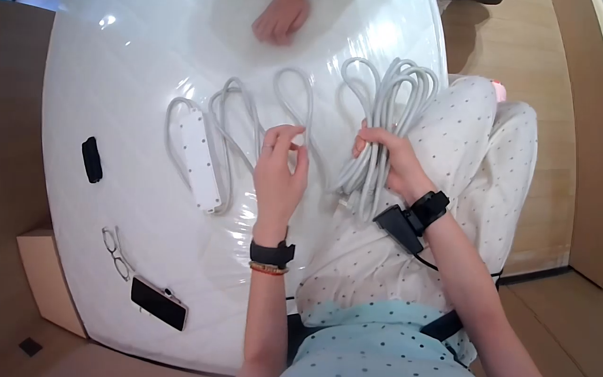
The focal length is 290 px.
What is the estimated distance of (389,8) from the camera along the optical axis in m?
0.427

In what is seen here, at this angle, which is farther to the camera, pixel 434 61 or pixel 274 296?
pixel 434 61

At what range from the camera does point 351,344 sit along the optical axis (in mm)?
285

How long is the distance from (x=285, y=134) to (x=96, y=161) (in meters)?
0.567

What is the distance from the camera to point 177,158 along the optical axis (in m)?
0.535

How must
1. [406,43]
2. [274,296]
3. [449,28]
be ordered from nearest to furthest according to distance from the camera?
[274,296] < [406,43] < [449,28]

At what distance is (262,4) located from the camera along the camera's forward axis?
469 mm

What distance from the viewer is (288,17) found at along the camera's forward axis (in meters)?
0.449

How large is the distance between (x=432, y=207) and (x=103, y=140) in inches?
29.41

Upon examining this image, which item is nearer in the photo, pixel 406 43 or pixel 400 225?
pixel 400 225

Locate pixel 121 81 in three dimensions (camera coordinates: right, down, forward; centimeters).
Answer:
(-45.2, -26.6, 57.9)

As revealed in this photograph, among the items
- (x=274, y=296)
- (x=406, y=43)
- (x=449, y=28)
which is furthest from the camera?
(x=449, y=28)

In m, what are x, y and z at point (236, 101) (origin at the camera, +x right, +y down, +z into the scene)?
(-0.119, -0.156, 0.497)

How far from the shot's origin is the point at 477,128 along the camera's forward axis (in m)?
0.378

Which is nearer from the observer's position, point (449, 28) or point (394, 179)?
point (394, 179)

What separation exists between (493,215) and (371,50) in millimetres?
339

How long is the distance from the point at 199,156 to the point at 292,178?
21.8 centimetres

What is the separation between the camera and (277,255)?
1.211 feet

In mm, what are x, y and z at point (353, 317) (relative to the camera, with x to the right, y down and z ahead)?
(65, 169, 350)

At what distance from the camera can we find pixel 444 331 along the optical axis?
0.313 meters

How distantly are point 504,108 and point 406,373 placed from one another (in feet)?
1.638

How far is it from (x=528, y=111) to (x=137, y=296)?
0.970 metres

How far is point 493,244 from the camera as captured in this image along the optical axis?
0.377 metres
